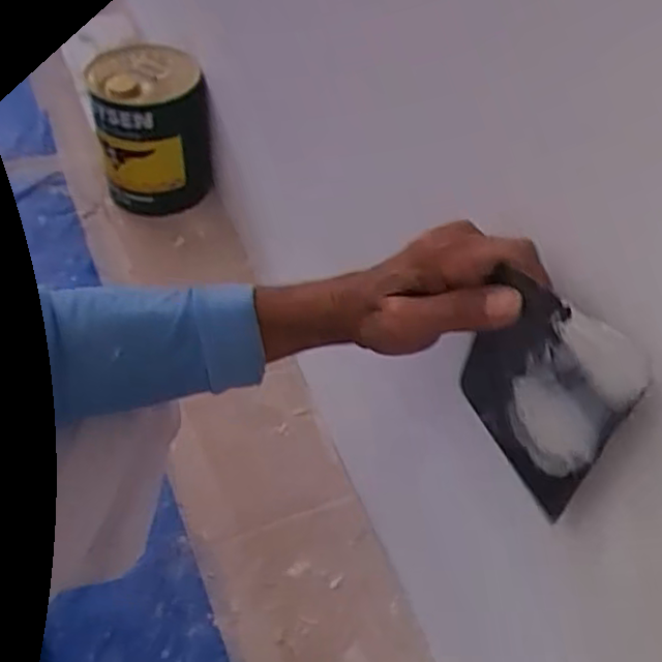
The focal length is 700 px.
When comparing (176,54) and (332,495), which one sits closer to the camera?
(332,495)

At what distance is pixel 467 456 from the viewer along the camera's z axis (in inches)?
33.06

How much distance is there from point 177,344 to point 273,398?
0.523 metres

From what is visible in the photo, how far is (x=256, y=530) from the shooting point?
0.832 metres

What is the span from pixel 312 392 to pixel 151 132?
0.460 meters

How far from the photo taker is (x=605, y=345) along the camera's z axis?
0.324 m

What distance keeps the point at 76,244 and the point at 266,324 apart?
0.817 metres

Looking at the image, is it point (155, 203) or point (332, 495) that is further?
point (155, 203)

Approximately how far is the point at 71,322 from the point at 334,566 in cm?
49.7

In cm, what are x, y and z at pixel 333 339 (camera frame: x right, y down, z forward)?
(0.2, 0.6, 45.3)

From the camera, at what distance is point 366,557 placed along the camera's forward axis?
83.4cm

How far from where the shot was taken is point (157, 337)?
44.2 centimetres

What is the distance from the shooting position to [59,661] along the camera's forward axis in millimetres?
716

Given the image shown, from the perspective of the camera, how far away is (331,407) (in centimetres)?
94.1

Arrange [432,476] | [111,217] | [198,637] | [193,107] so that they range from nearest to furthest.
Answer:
[198,637] → [432,476] → [193,107] → [111,217]

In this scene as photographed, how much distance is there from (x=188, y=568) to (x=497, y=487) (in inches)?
14.34

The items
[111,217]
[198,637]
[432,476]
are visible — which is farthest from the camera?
[111,217]

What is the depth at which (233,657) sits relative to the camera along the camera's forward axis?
742 mm

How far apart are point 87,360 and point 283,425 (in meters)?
0.509

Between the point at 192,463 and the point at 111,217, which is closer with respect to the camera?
the point at 192,463

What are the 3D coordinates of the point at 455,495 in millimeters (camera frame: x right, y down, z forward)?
(147, 195, 833)

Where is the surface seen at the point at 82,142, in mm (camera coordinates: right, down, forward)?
(-450, -342, 1276)

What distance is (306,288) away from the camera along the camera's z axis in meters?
0.451
